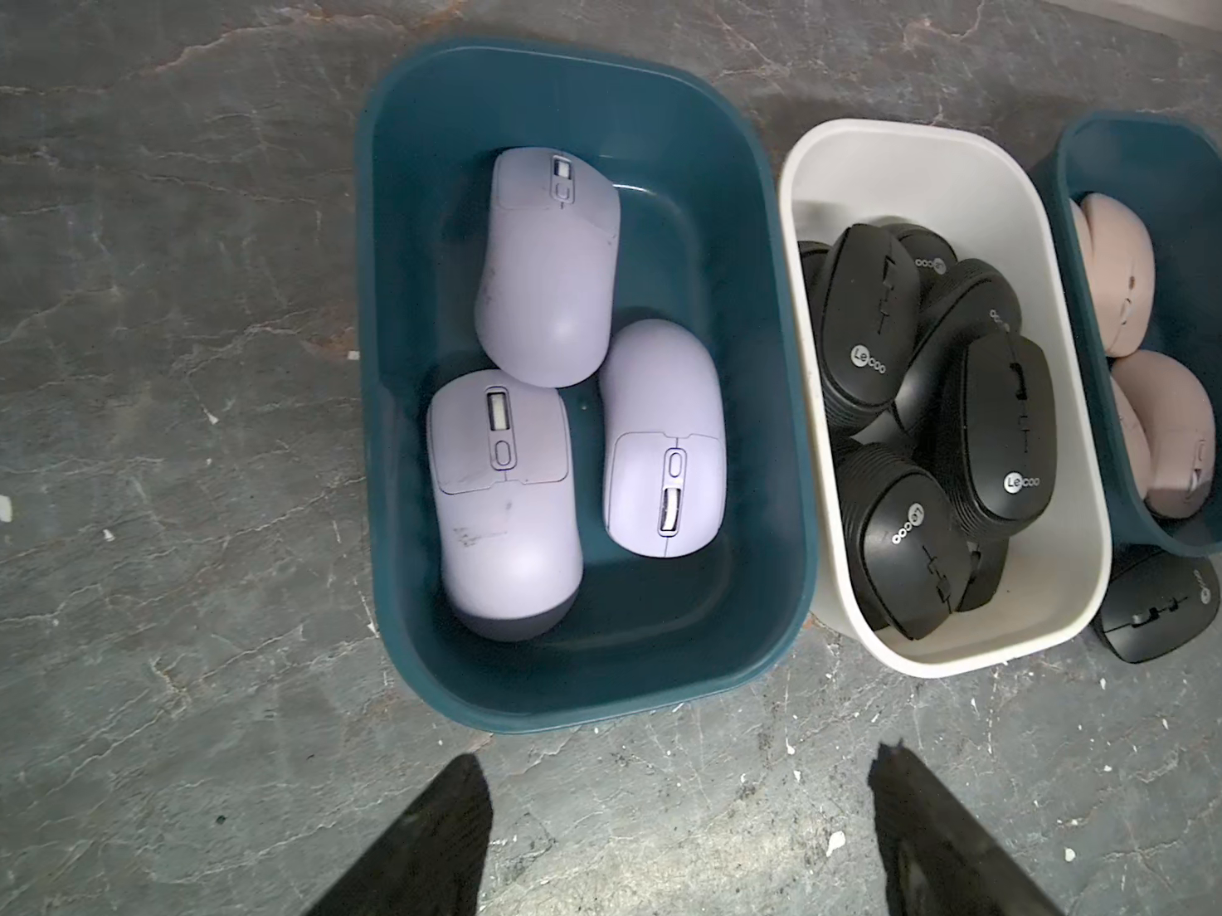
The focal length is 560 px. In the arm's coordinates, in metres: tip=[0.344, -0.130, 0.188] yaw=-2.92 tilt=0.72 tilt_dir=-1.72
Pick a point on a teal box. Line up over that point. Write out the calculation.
Teal box: pixel (578, 689)
Where the gripper would land: (581, 678)
Offset right in the image ≈ -0.002 m
Offset up in the image ≈ -0.003 m
Image right, in the arm's axes = (cos(yaw), sin(yaw)) = (cos(-2.92), sin(-2.92)) = (-0.976, -0.220)
Image up, in the arm's axes = (-sin(yaw), cos(yaw)) = (0.220, -0.976)
Move = offset right × image right + offset up × image up = -0.002 × (-0.976, -0.220) + (-0.003) × (0.220, -0.976) = (0.001, 0.003) m
Goal = tip + move = (0.344, -0.130) + (0.001, 0.003) = (0.345, -0.127) m
Distance to move = √(0.001² + 0.003²) = 0.003 m
Lined up to begin with (within 0.02 m)? 0.003 < 0.02, so yes
